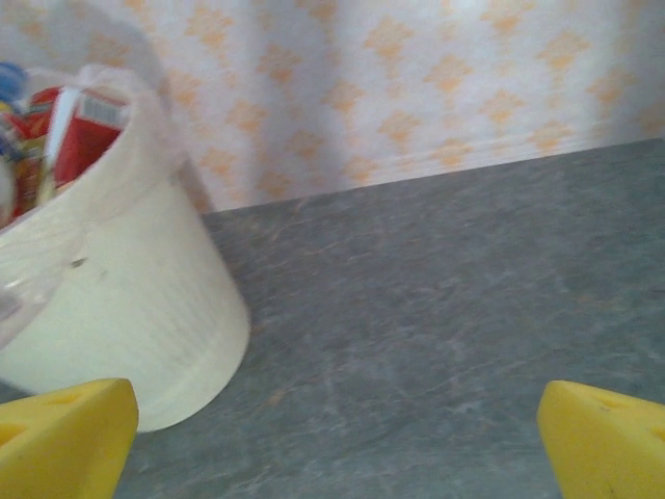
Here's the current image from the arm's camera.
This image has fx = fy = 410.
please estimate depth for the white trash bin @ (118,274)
321 mm
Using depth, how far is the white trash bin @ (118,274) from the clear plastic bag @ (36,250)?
64 mm
